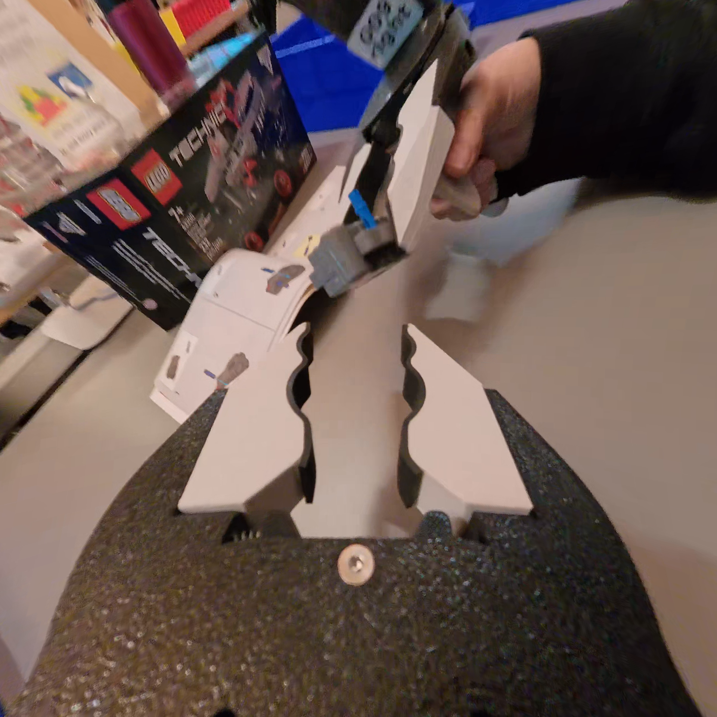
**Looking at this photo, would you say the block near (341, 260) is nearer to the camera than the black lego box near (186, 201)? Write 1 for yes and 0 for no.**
1

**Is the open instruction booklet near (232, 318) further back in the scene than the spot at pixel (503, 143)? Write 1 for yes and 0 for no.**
1

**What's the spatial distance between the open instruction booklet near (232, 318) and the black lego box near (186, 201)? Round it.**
Around 11 cm.

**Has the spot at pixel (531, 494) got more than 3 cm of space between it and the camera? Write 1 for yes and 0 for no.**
1

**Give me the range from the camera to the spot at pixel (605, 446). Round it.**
Around 16 cm.

